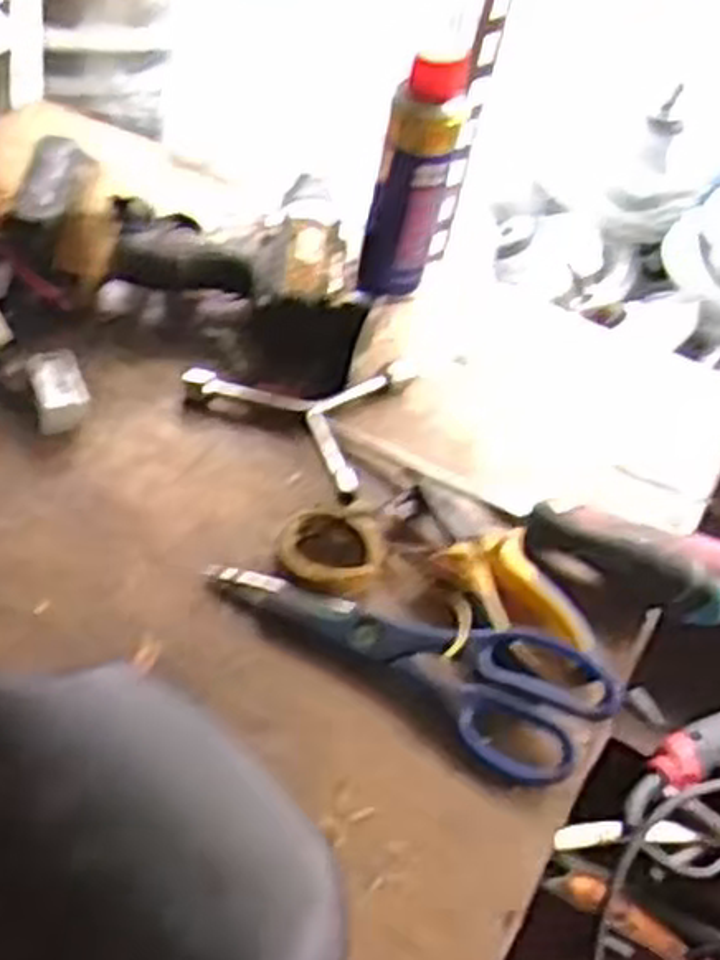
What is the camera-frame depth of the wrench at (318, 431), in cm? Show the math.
Opposite edges: (181, 374), (418, 374)
Actual size parallel to the image plane ≈ 14.5 cm
Size in pixels = 418 - 181 = 237 px
Focal length ≈ 1150 px
Depth = focal length * actual size / size in pixels = 1150 * 14.5 / 237 = 70.4 cm
